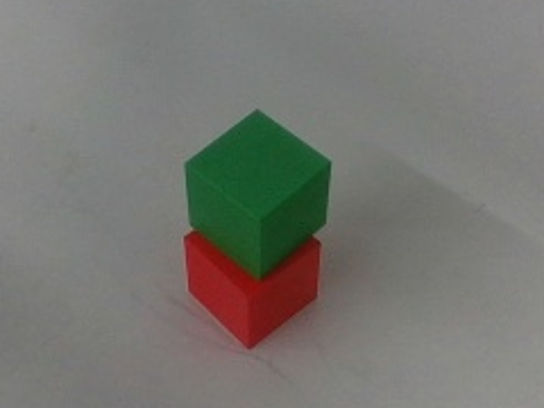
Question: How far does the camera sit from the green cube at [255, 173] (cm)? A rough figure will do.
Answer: 47 cm.

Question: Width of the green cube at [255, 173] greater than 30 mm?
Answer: Yes.

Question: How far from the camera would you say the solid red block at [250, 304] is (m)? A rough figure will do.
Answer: 0.51 m.

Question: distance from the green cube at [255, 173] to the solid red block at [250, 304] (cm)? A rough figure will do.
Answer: 7 cm.

